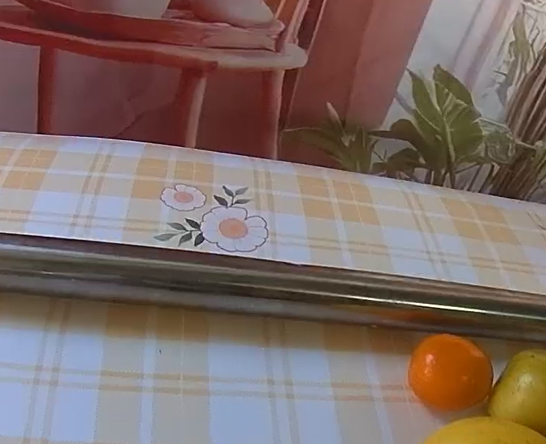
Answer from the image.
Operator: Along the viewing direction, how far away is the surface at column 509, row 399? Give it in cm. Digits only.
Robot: 23.6
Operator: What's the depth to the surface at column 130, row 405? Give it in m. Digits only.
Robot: 0.235
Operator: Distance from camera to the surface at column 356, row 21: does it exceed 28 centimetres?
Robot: yep
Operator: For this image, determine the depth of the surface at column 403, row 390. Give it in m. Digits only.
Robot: 0.266
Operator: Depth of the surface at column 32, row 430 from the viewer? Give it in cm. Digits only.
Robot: 21.6
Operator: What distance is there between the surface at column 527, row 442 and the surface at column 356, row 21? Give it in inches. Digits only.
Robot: 20.9
